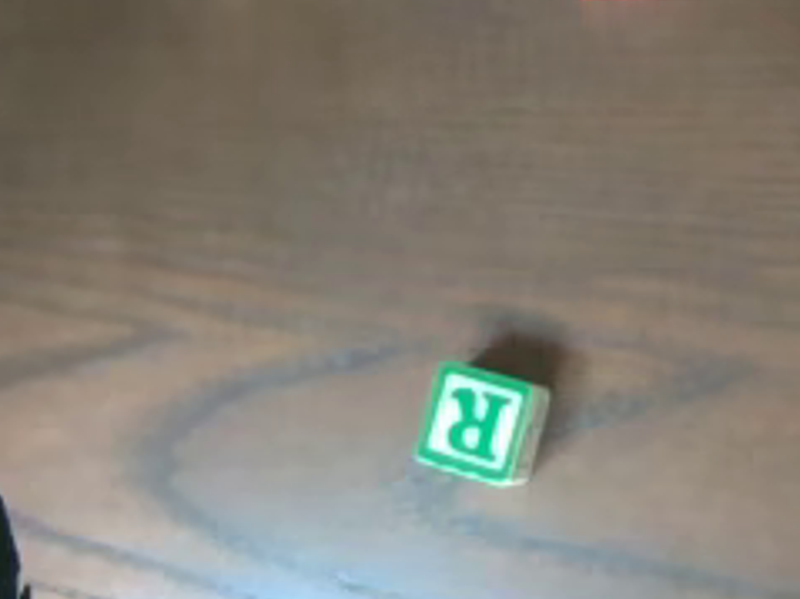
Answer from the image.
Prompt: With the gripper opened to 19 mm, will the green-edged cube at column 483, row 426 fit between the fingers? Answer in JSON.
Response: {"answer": false}

